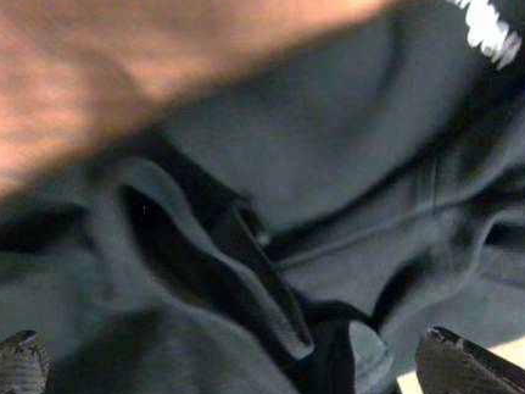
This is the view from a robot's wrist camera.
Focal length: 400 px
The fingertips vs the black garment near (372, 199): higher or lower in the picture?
In the picture, the fingertips appear lower than the black garment near (372, 199).
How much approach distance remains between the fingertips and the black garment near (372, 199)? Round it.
The black garment: 9 centimetres.
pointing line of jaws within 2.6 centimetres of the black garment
No.
